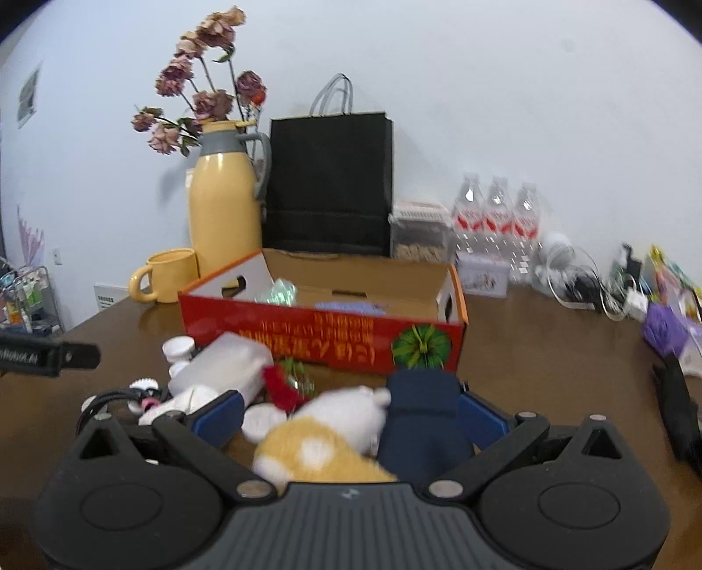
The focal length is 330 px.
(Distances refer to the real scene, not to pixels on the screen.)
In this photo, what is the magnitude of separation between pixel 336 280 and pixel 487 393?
319 millimetres

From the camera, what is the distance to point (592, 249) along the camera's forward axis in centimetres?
59.1

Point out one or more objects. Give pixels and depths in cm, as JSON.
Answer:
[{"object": "red cardboard box", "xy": [325, 336], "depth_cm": 32.6}, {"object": "yellow-and-white plush toy", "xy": [325, 439], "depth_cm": 18.3}]

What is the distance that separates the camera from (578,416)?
26.5cm

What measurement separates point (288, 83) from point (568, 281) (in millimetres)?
783

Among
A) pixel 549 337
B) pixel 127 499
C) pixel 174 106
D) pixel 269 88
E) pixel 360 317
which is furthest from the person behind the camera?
pixel 174 106

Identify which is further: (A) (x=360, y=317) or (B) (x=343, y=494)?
(A) (x=360, y=317)

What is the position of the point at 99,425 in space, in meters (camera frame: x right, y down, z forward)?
(-0.071, 0.031, 0.067)

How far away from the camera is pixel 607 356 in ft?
1.204

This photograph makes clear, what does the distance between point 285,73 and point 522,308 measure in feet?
2.411

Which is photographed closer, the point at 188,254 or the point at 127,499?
the point at 127,499

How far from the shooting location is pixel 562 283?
23.57 inches

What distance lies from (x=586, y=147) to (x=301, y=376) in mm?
741

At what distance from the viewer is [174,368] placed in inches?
12.38

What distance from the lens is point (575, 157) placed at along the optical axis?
52.5 cm

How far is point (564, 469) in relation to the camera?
0.054 meters

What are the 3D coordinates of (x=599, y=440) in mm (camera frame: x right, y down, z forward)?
(71, 35, 68)

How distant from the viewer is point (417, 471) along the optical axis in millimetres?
195
